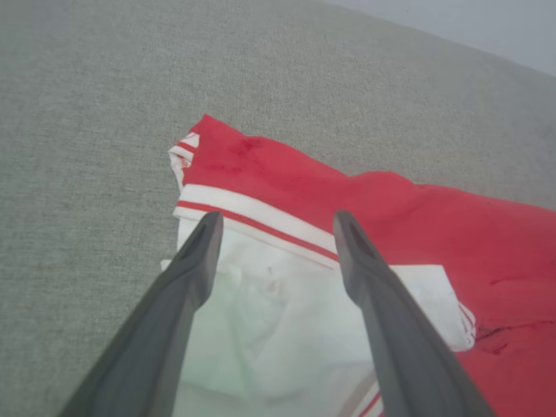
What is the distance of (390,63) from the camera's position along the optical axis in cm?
27.9

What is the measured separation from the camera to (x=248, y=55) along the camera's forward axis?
23.1 cm

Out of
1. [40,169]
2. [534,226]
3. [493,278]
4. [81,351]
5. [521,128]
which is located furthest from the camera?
[521,128]

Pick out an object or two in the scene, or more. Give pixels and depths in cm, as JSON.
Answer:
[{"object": "white sleeve", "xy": [266, 313], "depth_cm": 13.3}]

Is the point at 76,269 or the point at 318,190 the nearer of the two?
the point at 76,269

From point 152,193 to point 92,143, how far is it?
4.7 centimetres

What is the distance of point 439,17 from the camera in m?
0.512

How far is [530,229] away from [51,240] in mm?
306

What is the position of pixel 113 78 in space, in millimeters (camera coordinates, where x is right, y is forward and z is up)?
(-109, 186, 86)

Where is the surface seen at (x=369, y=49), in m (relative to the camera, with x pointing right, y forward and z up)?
(0.095, 0.286, 0.167)

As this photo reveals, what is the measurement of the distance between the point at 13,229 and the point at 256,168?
122 millimetres

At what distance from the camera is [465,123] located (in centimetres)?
25.8

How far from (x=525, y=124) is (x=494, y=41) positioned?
1.369 feet

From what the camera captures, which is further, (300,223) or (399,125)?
(399,125)

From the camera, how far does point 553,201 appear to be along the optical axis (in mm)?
237

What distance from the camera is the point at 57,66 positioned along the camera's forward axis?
18.2cm

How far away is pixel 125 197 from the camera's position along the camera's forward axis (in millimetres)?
151

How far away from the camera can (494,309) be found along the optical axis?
0.555 feet
